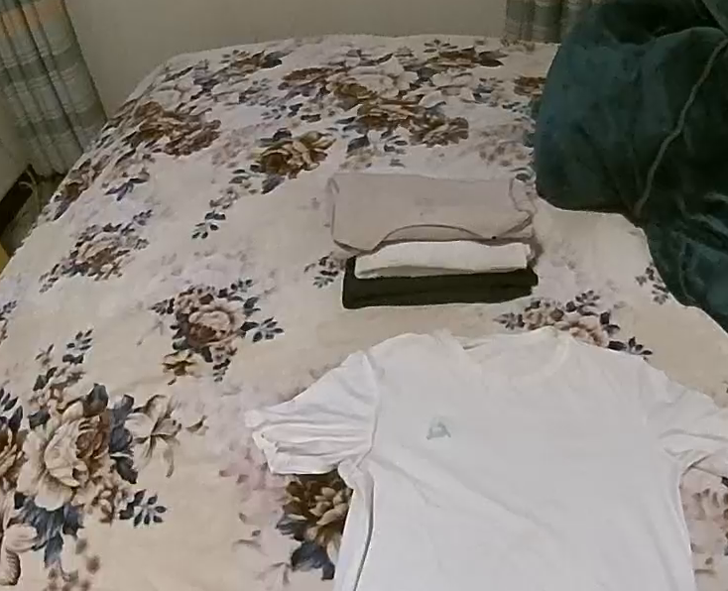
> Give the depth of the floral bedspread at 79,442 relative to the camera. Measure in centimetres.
roughly 88.4 cm
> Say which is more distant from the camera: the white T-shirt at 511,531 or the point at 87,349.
the point at 87,349
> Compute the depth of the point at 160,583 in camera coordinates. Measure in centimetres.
roughly 71.5 cm
